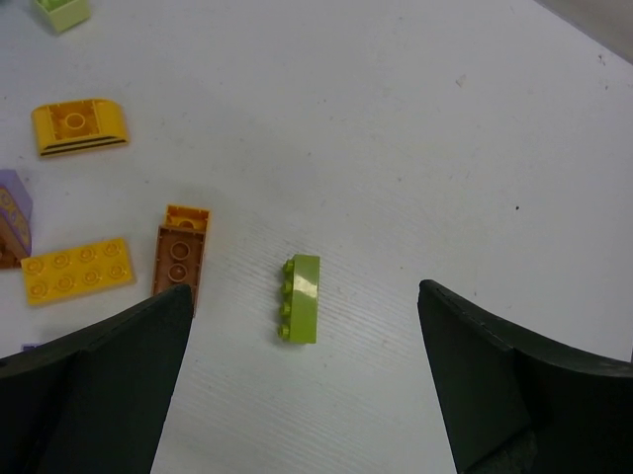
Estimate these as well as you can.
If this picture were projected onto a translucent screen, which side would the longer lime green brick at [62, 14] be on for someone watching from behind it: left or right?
right
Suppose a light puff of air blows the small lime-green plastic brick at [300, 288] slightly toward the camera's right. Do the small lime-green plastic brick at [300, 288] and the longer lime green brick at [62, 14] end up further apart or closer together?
further apart
